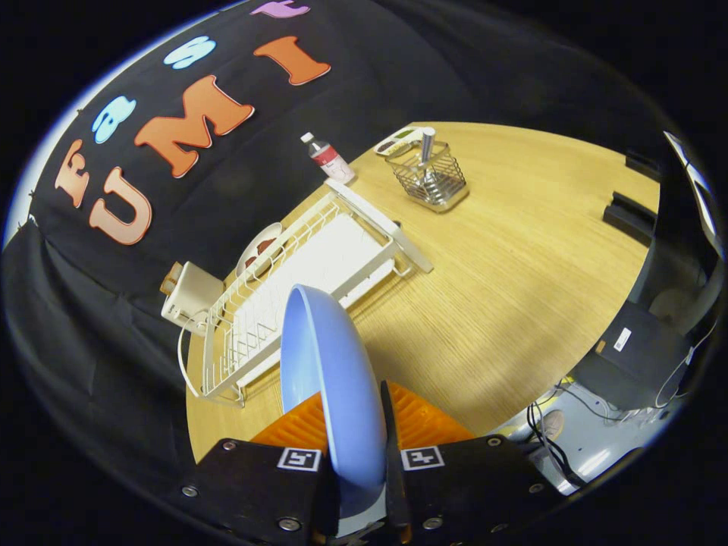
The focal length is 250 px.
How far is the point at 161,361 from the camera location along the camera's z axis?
0.642 meters

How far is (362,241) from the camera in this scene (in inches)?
16.34

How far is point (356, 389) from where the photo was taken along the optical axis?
0.088 m

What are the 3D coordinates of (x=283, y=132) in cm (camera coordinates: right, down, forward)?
(-24.7, -50.6, 62.5)

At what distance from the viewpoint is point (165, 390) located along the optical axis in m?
0.587

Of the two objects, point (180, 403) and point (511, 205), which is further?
point (180, 403)

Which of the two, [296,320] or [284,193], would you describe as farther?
[284,193]

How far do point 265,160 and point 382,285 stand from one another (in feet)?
2.112

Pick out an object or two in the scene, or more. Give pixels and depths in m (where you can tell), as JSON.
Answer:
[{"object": "plate", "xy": [326, 364], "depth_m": 0.093}, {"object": "white wire rack", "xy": [333, 256]}, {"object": "white cap", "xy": [307, 136], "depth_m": 0.499}, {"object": "wire basket", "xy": [432, 178]}, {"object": "small cream box", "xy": [192, 299], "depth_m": 0.503}, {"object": "bench", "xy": [512, 288], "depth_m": 0.217}]

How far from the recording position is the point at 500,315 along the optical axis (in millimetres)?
207

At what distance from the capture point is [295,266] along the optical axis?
487 millimetres

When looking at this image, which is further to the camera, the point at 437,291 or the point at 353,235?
the point at 353,235

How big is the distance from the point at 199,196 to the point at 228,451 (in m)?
0.848

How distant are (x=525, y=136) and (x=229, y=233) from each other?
3.035 ft

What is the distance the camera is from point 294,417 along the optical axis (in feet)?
0.300

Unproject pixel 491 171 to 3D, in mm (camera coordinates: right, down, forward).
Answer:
(220, -205, 356)

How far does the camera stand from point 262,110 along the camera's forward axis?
550 millimetres

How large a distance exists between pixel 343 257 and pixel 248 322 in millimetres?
250
